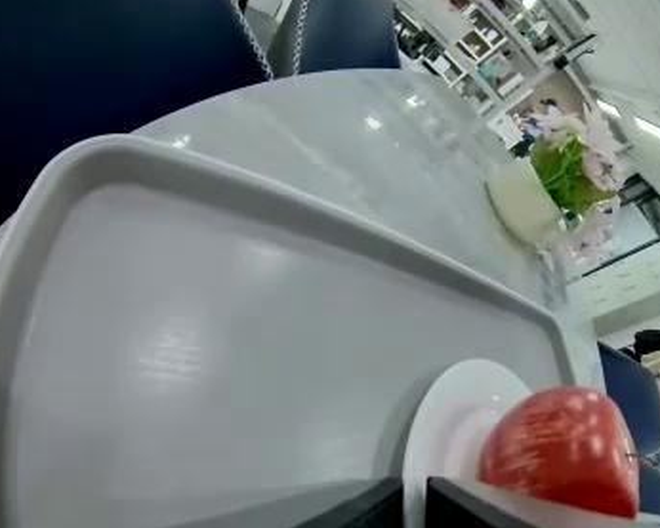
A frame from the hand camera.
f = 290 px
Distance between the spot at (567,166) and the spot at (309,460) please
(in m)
0.433 meters.
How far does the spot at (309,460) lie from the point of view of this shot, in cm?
8.9 centimeters.
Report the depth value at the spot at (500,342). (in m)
0.190 meters.
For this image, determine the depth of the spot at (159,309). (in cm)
9.7 centimeters.
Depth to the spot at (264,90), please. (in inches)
8.9 inches.
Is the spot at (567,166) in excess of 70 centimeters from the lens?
No.
